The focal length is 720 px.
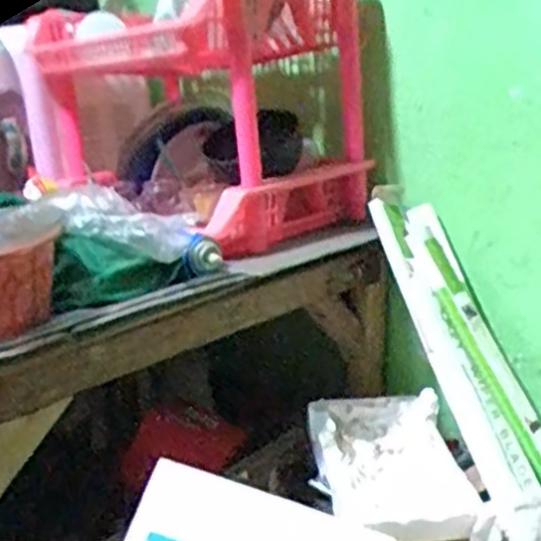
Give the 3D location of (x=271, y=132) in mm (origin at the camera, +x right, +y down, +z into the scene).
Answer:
(2, -177, 931)

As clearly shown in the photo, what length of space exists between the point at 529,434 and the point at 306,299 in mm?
348

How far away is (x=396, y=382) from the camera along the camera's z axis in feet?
3.824

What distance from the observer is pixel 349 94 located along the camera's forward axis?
108.1 centimetres

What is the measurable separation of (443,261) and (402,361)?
0.255m

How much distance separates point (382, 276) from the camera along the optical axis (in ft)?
3.554

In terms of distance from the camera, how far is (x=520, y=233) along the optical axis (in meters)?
0.976

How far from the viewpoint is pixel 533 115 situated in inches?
35.82

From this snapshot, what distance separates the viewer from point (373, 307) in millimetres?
1096

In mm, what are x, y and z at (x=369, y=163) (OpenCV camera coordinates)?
(149, -161, 1084)

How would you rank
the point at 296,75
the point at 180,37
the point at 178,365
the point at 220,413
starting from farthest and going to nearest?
the point at 296,75
the point at 220,413
the point at 178,365
the point at 180,37

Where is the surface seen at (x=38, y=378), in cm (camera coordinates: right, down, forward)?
(-24.1, 11.2, 75.9)

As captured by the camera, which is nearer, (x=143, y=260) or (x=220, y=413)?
(x=143, y=260)

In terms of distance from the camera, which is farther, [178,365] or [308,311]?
[308,311]

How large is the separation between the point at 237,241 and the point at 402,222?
0.240m

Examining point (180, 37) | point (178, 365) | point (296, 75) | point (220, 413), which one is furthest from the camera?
point (296, 75)

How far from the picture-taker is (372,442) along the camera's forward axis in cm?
104.2

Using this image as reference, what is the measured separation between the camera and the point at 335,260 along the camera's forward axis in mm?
1018

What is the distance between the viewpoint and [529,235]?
967 millimetres

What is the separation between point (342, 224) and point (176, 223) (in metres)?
0.359

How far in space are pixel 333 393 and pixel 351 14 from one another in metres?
0.563

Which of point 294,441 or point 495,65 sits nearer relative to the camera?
point 495,65

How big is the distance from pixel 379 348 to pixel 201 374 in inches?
12.41
